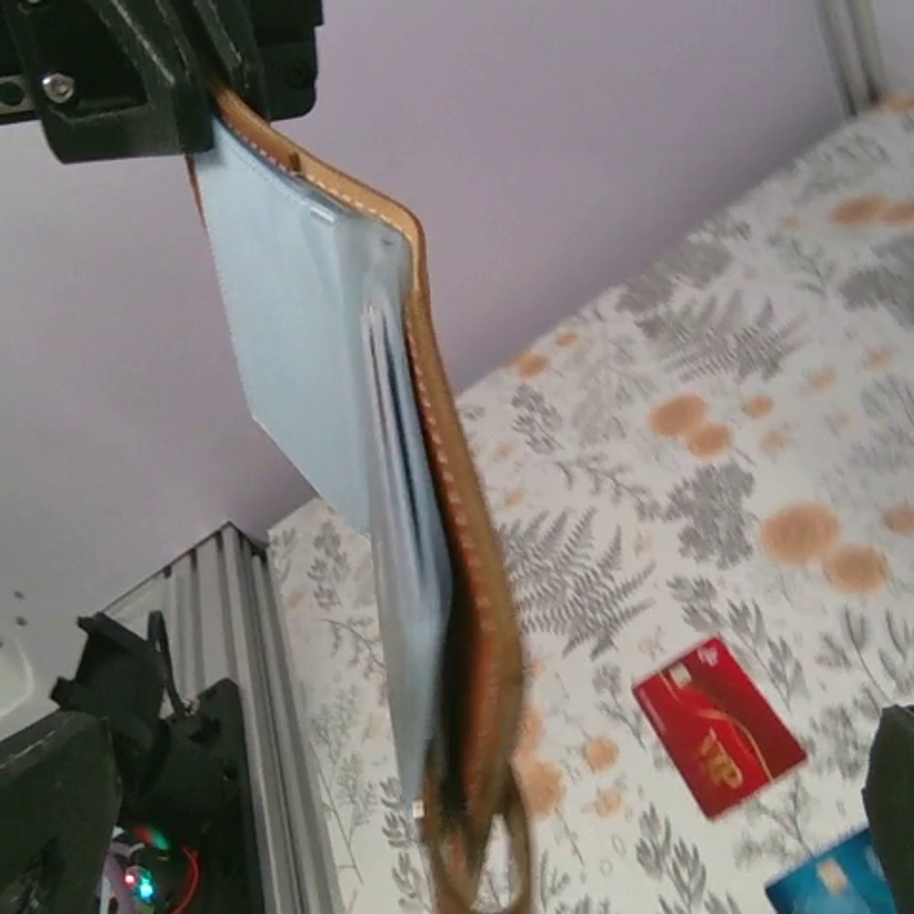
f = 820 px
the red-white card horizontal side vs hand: right
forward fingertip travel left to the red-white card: 22.2 centimetres
